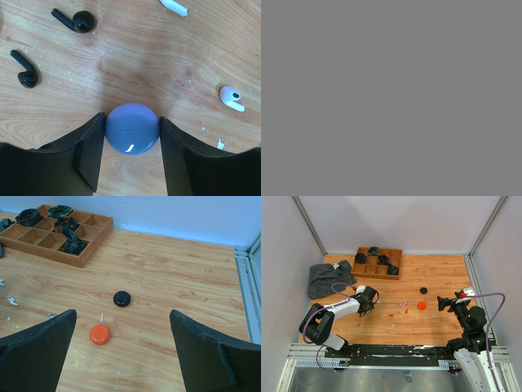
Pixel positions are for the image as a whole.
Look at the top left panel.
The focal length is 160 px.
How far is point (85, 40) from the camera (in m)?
0.131
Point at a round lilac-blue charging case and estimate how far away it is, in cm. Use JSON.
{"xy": [131, 128], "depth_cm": 13.3}
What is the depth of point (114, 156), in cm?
16.5
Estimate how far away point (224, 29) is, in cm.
13.0
